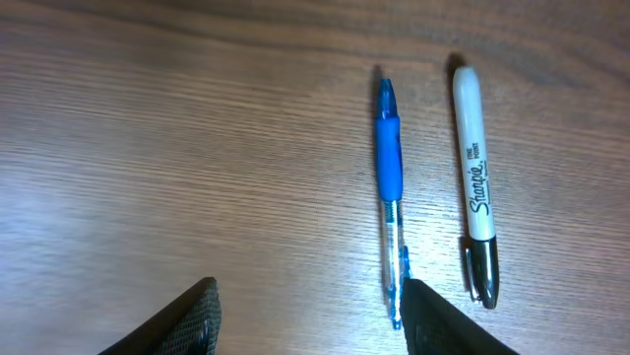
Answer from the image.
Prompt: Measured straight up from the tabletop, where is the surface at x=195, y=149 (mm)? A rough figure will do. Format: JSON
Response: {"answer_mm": 0}

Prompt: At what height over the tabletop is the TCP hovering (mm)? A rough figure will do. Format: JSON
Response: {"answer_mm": 76}

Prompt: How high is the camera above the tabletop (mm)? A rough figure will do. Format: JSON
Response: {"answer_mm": 152}

